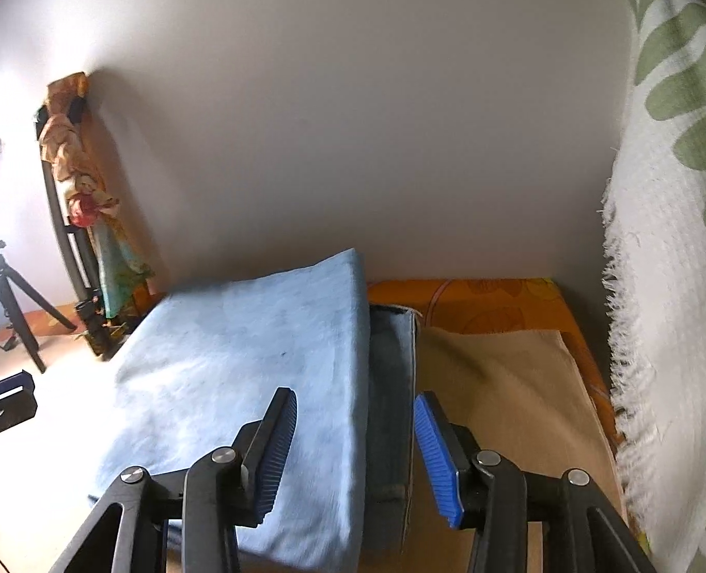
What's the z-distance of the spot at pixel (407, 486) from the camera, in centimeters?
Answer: 15.9 centimeters
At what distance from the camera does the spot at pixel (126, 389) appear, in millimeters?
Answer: 197 millimeters
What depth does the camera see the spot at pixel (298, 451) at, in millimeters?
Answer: 151 millimeters
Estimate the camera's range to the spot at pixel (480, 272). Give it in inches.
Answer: 12.8 inches
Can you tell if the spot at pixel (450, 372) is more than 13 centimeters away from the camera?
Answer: Yes
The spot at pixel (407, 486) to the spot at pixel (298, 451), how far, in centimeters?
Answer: 6.9 centimeters
